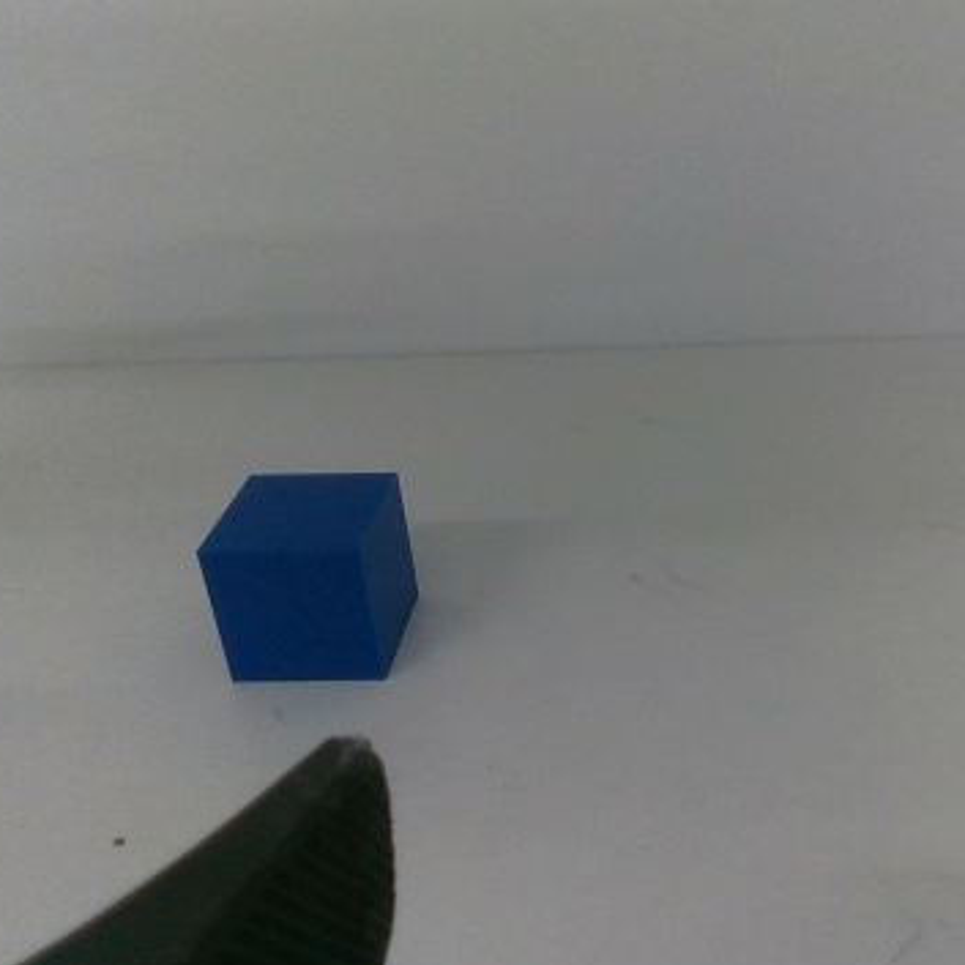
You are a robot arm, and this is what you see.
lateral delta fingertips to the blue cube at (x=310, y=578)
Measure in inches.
left by 4.6 inches

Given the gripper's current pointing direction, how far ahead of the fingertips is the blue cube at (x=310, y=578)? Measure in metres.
0.255 metres

